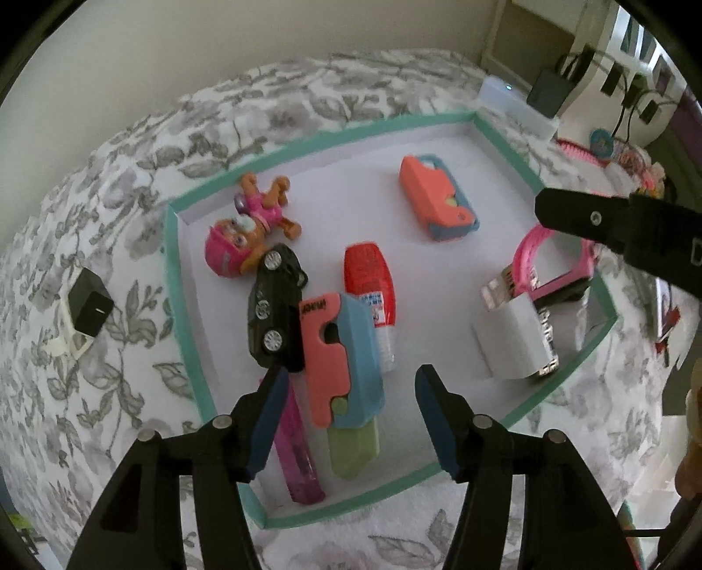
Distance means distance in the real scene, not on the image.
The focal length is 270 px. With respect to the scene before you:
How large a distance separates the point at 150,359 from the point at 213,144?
0.705 ft

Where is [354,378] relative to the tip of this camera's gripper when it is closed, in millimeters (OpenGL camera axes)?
(2, -1, 7)

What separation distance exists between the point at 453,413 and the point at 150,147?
403 millimetres

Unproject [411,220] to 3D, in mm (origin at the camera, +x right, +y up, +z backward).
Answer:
(44, 59, -187)

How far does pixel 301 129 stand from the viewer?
223mm

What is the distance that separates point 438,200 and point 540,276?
0.337 ft

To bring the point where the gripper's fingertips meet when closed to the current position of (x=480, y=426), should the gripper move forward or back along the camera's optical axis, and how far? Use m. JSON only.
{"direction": "back", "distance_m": 0.060}

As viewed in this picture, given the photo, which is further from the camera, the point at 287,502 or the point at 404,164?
the point at 404,164

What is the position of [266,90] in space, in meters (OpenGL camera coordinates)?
(-0.106, 0.268, -0.252)

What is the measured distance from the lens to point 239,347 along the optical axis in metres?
0.161

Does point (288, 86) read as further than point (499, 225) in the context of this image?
Yes

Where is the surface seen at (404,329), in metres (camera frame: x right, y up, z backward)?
(0.033, -0.017, -0.163)

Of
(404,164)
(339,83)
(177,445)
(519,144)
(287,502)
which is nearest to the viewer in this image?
(177,445)

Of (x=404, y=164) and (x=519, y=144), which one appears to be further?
(x=519, y=144)

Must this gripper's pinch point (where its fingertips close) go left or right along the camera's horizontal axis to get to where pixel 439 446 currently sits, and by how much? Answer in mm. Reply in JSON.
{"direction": "right", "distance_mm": 30}

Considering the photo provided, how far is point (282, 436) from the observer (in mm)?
137

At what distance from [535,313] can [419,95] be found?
10.94 inches

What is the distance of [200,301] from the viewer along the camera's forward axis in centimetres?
17.0

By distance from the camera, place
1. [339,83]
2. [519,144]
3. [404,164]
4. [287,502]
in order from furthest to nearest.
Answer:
[339,83] > [519,144] > [404,164] > [287,502]

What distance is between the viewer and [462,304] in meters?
0.168

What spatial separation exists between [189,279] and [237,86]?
301 millimetres

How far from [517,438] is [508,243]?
16.2cm

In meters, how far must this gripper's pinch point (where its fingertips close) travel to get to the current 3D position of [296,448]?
0.057

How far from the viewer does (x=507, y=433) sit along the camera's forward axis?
6.6 centimetres

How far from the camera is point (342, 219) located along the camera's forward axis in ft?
0.612

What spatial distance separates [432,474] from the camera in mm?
114

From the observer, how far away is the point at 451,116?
0.641ft
